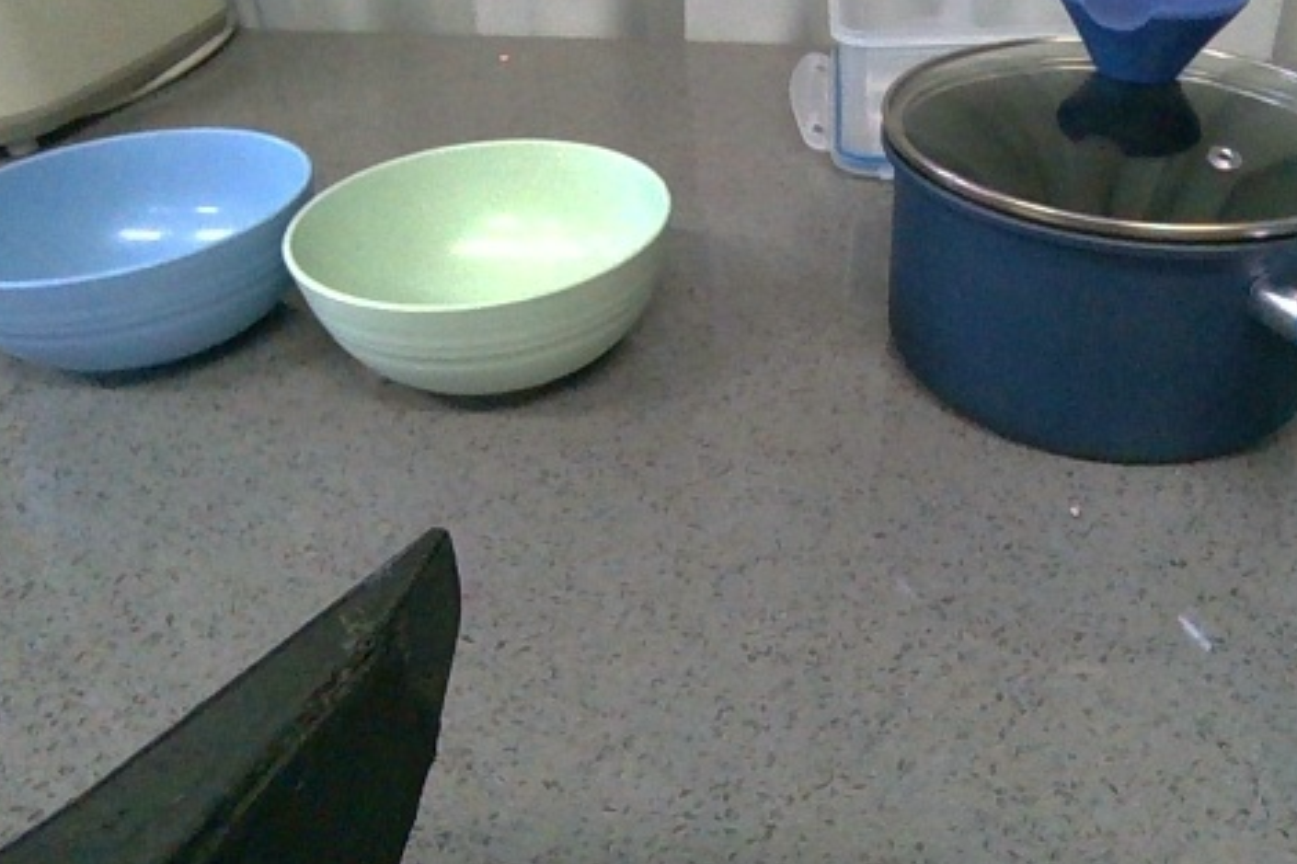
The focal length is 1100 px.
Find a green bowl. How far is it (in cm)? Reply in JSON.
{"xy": [487, 266], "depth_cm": 45.0}
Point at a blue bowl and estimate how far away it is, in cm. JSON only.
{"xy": [70, 293], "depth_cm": 35.6}
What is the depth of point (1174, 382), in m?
0.339
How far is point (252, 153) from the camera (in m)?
0.462
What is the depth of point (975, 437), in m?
0.376
